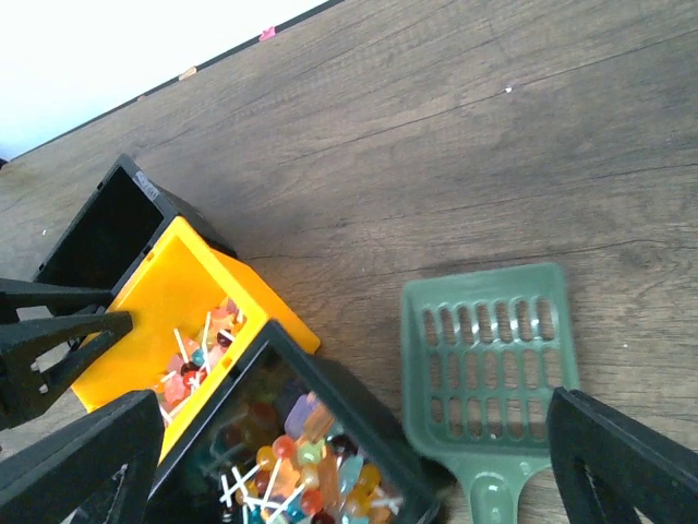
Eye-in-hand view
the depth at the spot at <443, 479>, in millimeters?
231 millimeters
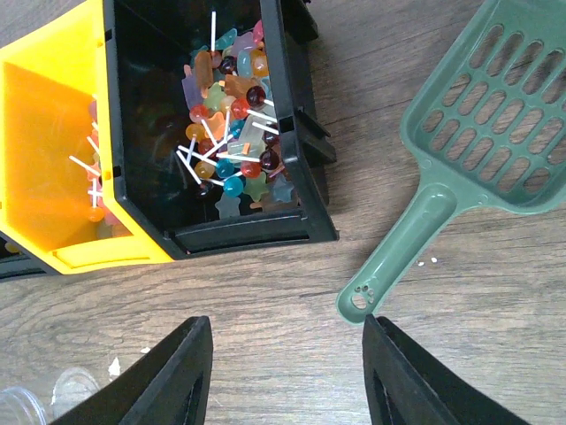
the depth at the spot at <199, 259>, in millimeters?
275 millimeters
